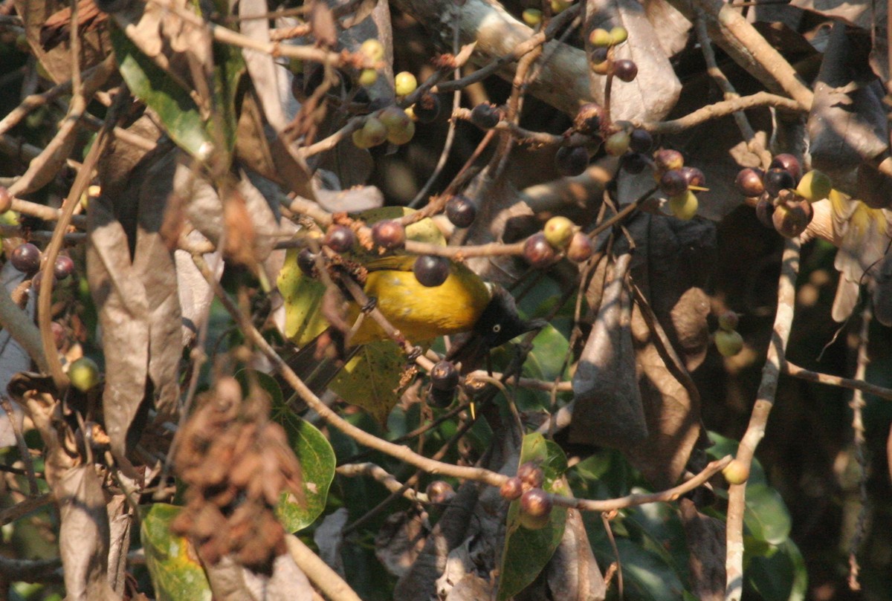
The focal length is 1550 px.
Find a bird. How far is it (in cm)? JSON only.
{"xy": [405, 312], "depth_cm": 84.9}
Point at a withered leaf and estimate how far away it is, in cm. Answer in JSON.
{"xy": [609, 372], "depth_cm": 81.3}
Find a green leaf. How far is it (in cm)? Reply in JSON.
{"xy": [305, 453], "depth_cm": 72.0}
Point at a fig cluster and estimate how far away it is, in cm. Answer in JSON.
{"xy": [784, 194], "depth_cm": 73.6}
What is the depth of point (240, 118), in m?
0.602
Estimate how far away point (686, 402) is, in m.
0.856
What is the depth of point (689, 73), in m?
0.935
